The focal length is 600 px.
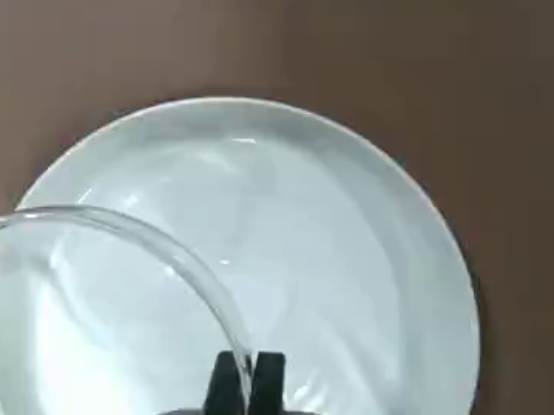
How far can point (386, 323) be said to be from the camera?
0.759ft

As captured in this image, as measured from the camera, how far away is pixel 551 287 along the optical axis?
0.758 ft

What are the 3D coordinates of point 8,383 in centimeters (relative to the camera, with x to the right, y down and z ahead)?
(-10.5, 6.9, 23.6)

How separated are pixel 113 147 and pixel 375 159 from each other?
97 millimetres

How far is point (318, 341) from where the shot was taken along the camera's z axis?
23.5 centimetres

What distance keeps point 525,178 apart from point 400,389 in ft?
0.309

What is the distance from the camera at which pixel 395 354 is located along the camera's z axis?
231mm

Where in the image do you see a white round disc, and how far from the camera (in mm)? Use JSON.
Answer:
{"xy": [314, 259], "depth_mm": 232}

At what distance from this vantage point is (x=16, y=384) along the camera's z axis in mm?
237

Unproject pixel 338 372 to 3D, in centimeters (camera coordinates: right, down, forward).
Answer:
(2.4, 6.5, 23.6)

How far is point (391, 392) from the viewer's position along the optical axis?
9.16 inches

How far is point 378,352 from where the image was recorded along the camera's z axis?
0.765 ft

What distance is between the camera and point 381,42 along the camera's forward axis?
0.733ft

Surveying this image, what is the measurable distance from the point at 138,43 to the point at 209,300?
0.101m

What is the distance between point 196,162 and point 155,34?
5.2 cm
